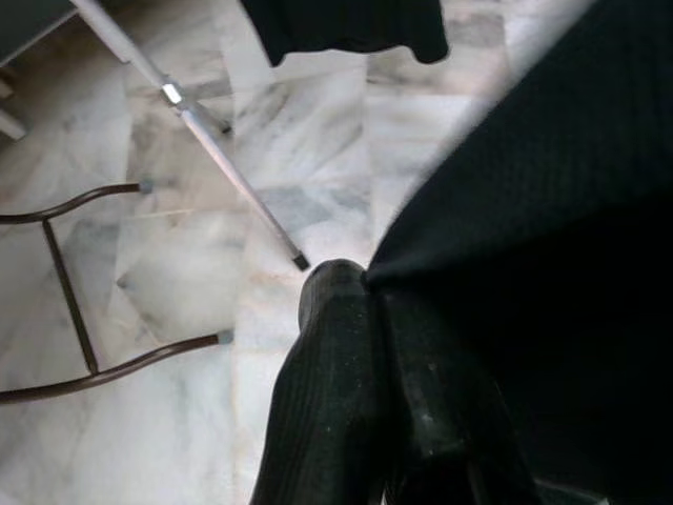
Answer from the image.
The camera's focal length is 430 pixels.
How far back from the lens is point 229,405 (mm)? 759 mm
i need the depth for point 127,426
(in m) 0.793 m
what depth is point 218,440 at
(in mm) 746 mm
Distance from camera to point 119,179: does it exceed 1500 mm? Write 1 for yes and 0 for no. 0
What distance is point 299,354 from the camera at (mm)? 64 mm
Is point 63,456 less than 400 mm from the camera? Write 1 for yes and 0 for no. 0
